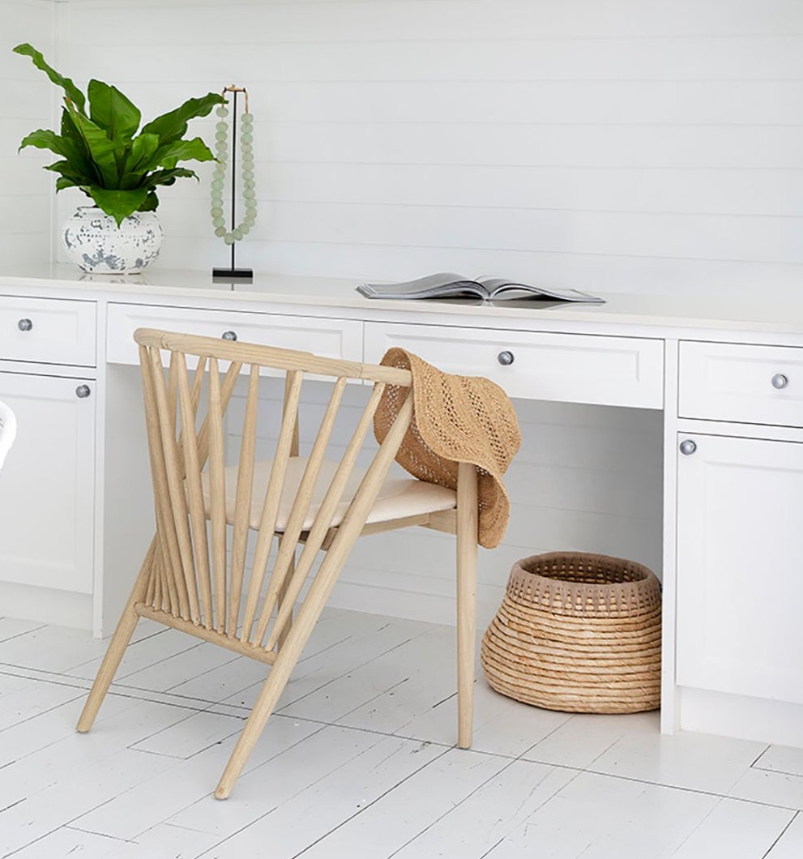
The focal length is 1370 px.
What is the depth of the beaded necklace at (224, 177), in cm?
349.8
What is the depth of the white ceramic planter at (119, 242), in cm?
332.6
